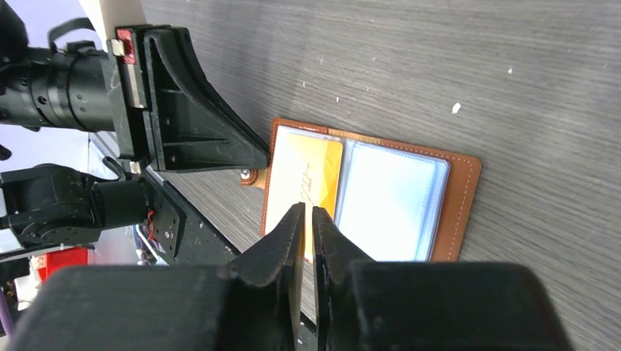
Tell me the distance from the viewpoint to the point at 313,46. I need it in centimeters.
That's 23.0 centimeters.
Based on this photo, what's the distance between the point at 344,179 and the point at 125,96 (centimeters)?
Approximately 15.4 centimeters.
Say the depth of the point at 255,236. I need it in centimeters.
Its depth is about 29.7 centimeters.
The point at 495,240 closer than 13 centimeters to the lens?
no
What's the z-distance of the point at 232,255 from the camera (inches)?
Looks like 12.9 inches.
